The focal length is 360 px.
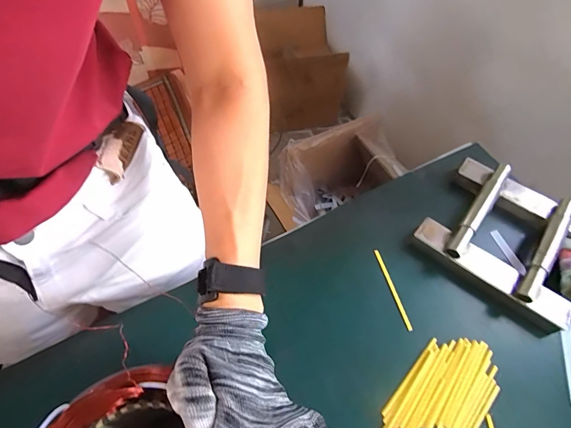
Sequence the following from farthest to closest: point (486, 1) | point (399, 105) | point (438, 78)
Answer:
point (399, 105) → point (438, 78) → point (486, 1)

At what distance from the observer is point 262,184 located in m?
0.32

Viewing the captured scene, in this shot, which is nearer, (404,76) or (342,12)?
(404,76)

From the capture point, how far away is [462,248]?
466 millimetres

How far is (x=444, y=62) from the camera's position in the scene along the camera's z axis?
1.13 m

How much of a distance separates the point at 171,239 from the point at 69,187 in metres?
0.20

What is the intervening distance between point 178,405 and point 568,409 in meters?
0.43

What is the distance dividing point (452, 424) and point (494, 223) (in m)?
0.28

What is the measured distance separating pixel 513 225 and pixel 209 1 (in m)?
0.50

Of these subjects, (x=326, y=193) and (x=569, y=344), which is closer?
(x=569, y=344)

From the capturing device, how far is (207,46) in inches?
10.43

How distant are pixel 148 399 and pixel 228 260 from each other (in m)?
0.12

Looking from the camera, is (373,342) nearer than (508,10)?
Yes

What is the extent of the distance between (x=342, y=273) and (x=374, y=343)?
9.3cm

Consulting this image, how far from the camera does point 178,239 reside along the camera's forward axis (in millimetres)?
497

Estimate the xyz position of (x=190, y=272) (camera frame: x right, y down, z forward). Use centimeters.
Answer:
(-13.5, 8.3, 50.4)

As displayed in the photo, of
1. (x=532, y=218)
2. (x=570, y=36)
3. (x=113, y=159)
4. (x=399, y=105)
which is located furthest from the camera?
(x=399, y=105)

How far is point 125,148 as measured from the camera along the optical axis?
0.33 meters

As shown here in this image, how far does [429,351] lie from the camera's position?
430 millimetres

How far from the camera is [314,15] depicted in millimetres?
1474

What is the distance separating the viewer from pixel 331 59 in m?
1.30

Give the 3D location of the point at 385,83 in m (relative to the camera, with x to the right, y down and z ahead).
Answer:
(0.375, -0.491, 1.358)

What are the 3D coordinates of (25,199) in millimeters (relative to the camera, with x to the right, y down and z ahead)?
(-208, -12, 279)
